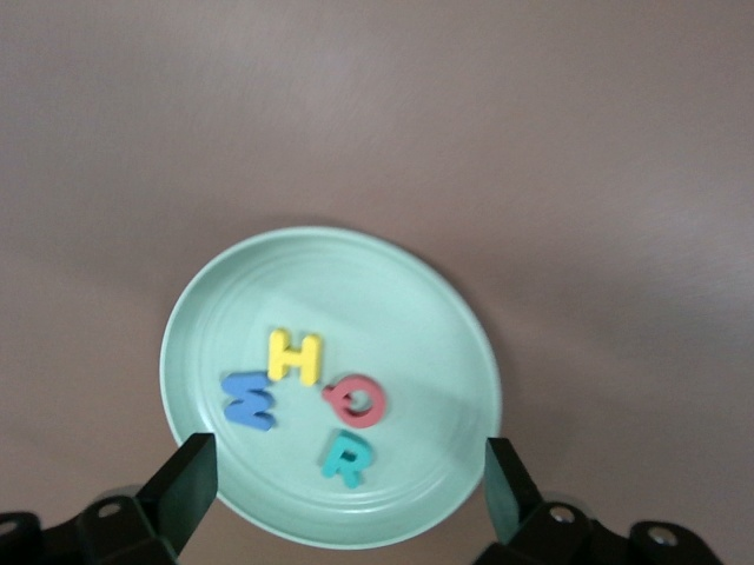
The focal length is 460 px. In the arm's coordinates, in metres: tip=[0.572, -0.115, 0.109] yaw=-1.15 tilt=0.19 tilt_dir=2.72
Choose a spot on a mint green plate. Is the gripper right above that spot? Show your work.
Mint green plate: at (212, 307)
Spot straight below the gripper: (390, 352)
Gap right in the image ≈ -0.107 m
Gap up in the image ≈ 0.026 m
Image right, in the arm's axes = (cos(yaw), sin(yaw)) = (cos(-1.15), sin(-1.15)) = (0.408, -0.913)
Image up, in the arm's axes = (-sin(yaw), cos(yaw)) = (0.913, 0.408)
Move = gap right · image right + gap up · image up = -0.107 · (0.408, -0.913) + 0.026 · (0.913, 0.408) = (-0.020, 0.108) m
New position = tip + move = (0.572, -0.115) + (-0.020, 0.108) = (0.552, -0.007) m
Distance to move = √((-0.020)² + 0.108²) = 0.110 m
Lined up (within 0.02 m)? 0.110 ≥ 0.02, so no
